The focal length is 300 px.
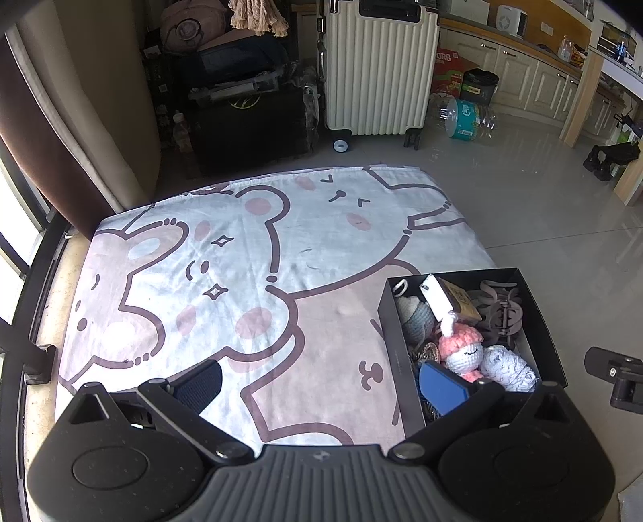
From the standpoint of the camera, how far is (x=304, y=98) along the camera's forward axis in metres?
0.73

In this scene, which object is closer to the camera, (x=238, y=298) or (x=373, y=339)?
(x=373, y=339)

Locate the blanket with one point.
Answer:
(249, 281)

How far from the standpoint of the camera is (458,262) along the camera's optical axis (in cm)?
43.2

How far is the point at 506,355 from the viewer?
0.986 ft

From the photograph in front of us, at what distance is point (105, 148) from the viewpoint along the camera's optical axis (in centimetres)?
39.7

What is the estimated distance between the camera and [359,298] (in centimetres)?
39.6

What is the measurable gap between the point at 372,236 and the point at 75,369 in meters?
0.52

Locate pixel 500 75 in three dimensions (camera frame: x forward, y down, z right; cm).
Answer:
(111.3, -121.4, 101.0)

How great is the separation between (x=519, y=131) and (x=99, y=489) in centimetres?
186.8

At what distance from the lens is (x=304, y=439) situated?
0.964 ft

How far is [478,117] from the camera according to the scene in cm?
91.0

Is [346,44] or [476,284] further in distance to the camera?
[346,44]

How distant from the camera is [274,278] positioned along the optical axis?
41.4 cm

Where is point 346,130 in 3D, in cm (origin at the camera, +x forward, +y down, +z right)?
(88.1, -53.1, 8.5)

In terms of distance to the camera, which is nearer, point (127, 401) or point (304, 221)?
point (127, 401)

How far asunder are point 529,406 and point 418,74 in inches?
39.46

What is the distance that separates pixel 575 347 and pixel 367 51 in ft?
3.19
